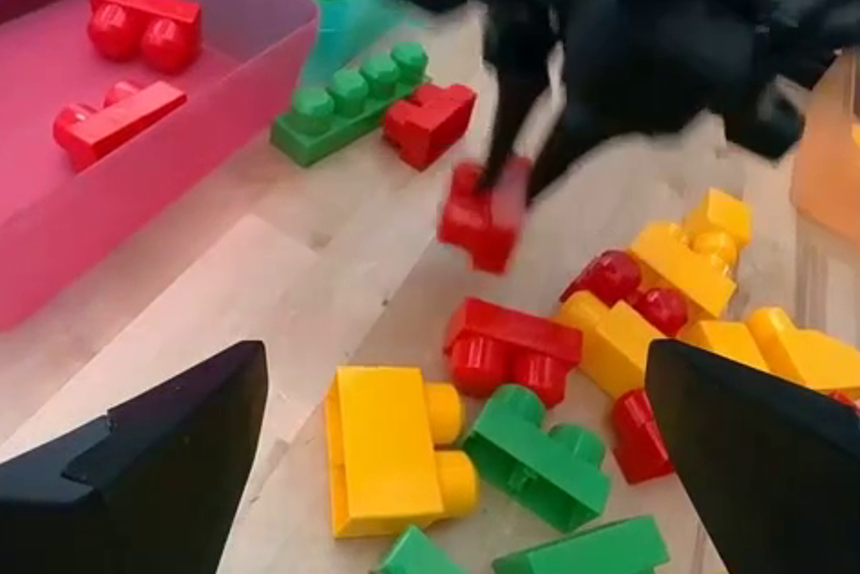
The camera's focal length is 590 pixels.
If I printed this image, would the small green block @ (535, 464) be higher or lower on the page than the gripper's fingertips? The small green block @ (535, 464) is lower in the image.
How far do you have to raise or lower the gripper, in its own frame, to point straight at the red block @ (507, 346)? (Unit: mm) In the gripper's own frame, the vertical correction needed to align with the red block @ (507, 346) is 78 mm down.
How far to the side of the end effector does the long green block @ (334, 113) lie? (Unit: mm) The horizontal offset in the image from the tool tip to the long green block @ (334, 113) is 51 mm to the left.
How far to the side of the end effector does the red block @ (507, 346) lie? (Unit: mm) The horizontal offset in the image from the tool tip to the red block @ (507, 346) is 43 mm to the right.
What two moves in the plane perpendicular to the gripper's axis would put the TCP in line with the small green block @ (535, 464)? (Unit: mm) In the tool frame, pointing the fingers straight at the small green block @ (535, 464) calls for a shift of 49 mm to the right and 109 mm down.
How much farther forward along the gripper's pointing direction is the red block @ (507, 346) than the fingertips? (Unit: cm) The approach-axis offset between the TCP and the red block @ (507, 346) is 16.3 cm.
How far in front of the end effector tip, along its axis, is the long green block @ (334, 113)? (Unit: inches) Counting only the direction the gripper points, the long green block @ (334, 113) is ahead of the jaw tips by 11.2 in.
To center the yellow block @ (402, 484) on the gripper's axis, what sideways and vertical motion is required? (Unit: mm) The alignment correction needed for the yellow block @ (402, 484) in the end effector's frame is 8 mm to the left and 104 mm down.
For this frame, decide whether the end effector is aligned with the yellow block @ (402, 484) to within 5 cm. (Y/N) N
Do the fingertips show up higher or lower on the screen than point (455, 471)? In the picture, the fingertips appear higher than point (455, 471).
